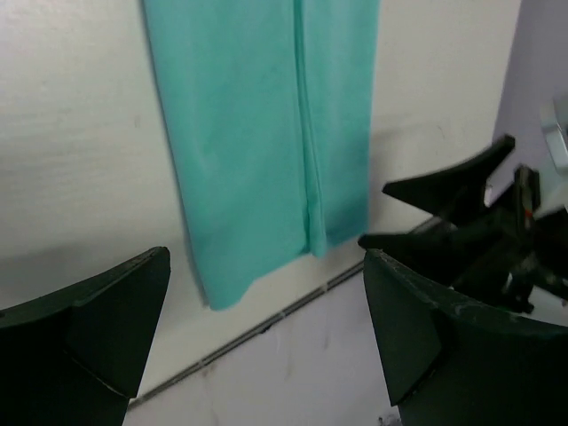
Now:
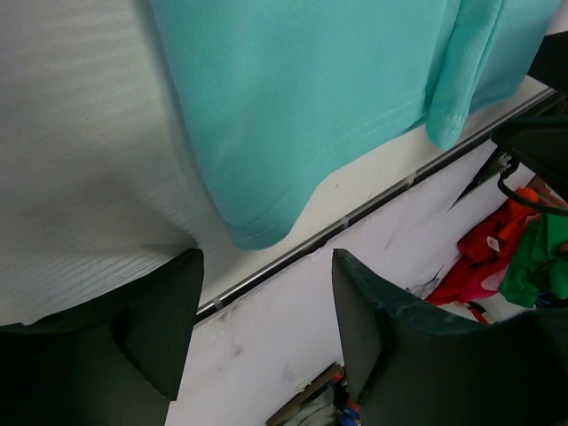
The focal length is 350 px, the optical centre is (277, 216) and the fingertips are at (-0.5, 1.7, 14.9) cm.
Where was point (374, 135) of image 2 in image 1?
[283, 254]
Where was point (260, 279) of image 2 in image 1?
[228, 349]
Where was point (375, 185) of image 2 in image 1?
[298, 289]
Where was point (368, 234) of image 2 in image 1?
[304, 328]
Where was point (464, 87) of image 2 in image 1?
[318, 226]
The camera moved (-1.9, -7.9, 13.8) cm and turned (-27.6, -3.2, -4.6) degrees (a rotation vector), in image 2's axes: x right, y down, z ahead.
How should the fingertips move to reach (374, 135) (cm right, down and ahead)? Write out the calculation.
In image 1: (283, 254)
Lens distortion: small
Without the rotation = (283, 254) rotated by (27.6, 3.2, 4.6) degrees = (308, 80)
Shift in x = 308 - 374 = -66 px
Pixels from centre = 308 - 277 = 31 px
Depth = (focal length * move right - pixels from centre * move ahead) / shift = (350 * (-1.9) - 31 * 13.8) / (-66) = (-665 - 427.8) / (-66) = -1092.8 / (-66) = 16.6 cm
Right of the camera = (x - centre x) * depth / focal length = (374 - 277) * 16.6 / 350 = 4.6 cm
Down from the camera = (y - centre y) * depth / focal length = (135 - 216) * 16.6 / 350 = -3.8 cm
Offset = (right, down, depth) - fingertips = (4.6, -3.8, 16.6) - (-0.5, 1.7, 14.9) = (5.1, -5.5, 1.7) cm
Would the fingertips close on that exact spot? no
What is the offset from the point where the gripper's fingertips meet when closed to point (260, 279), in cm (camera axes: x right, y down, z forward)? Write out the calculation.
In image 1: (228, 349)
Lens distortion: small
Without the rotation = (228, 349) rotated by (27.6, 3.2, 4.6) degrees = (247, 171)
Shift in y = 171 - 279 = -108 px
Pixels from centre = 171 - 216 = -45 px
Depth = (focal length * move down - pixels from centre * move ahead) / shift = (350 * (-7.9) - (-45) * 13.8) / (-108) = (-2765 - (-621)) / (-108) = -2144 / (-108) = 19.9 cm
Right of the camera = (x - centre x) * depth / focal length = (260 - 277) * 19.9 / 350 = -1.0 cm
Down from the camera = (y - centre y) * depth / focal length = (279 - 216) * 19.9 / 350 = 3.6 cm
Offset = (right, down, depth) - fingertips = (-1.0, 3.6, 19.9) - (-0.5, 1.7, 14.9) = (-0.5, 1.9, 5.0) cm
Would the fingertips close on that exact spot? no
